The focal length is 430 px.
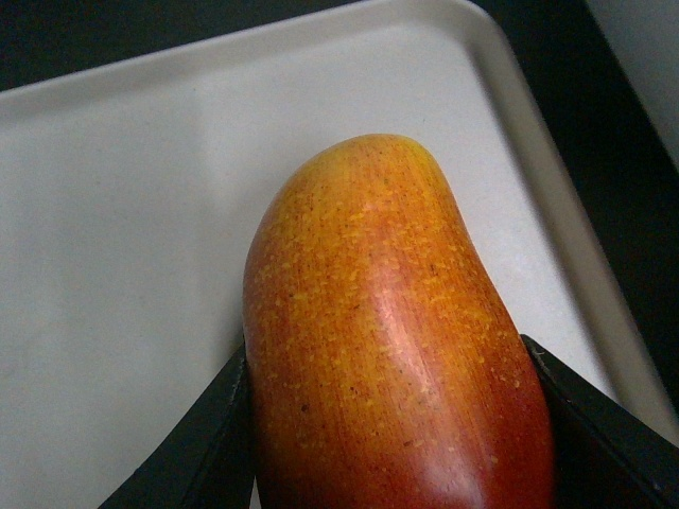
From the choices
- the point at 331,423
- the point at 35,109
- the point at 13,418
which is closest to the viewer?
the point at 331,423

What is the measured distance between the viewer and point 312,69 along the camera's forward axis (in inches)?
6.19

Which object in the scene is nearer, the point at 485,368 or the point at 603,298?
the point at 485,368

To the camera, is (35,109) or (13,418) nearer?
(13,418)

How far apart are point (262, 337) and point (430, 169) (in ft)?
0.156

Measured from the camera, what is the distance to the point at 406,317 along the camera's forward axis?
0.069m

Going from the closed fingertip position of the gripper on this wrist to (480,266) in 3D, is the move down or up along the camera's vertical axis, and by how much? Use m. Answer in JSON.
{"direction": "up", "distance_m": 0.022}

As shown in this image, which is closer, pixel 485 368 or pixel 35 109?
pixel 485 368

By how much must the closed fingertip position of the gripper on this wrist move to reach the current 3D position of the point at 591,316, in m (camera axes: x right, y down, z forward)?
(0.065, -0.006, 0.030)

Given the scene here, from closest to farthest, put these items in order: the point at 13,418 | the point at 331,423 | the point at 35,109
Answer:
1. the point at 331,423
2. the point at 13,418
3. the point at 35,109

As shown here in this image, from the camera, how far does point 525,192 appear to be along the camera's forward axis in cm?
14.1

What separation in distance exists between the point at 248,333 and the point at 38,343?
9.6cm

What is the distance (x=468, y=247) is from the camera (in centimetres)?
8.5

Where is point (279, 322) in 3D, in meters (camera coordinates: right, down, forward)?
(-0.012, 0.010, 0.074)

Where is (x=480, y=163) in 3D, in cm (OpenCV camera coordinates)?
(4.4, -3.4, 14.5)

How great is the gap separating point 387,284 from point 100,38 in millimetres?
168

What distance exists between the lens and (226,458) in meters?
0.071

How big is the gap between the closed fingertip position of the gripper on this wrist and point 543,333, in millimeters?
59

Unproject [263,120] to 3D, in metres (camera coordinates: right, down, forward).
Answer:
(-0.031, -0.052, 0.153)

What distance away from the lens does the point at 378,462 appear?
0.063 m

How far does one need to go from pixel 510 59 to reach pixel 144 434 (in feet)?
0.592

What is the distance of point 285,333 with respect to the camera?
7.3 centimetres

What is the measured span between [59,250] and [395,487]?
0.138 meters

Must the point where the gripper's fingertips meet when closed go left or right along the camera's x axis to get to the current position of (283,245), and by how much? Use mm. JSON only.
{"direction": "left", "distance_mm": 21}

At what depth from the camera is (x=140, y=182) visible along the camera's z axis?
0.148 metres

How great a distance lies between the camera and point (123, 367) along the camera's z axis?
0.131m

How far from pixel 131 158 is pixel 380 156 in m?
0.108
